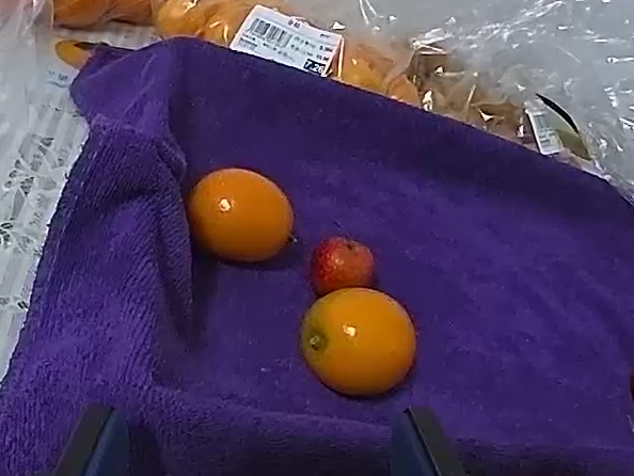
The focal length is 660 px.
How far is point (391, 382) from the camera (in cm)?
18.9
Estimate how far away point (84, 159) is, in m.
0.172
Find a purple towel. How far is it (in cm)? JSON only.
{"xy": [534, 281], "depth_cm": 29.1}
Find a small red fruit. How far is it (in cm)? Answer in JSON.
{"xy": [344, 262], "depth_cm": 22.2}
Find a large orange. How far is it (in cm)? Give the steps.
Location: (237, 213)
Endpoints: (239, 168), (239, 262)
Apparent size = 262 − 168 = 94 px
Physical size ≈ 3.1 cm
Distance = focal length × physical size ÷ apparent size = 660 × 3.1 ÷ 94 = 21.8 cm
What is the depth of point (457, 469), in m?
0.090
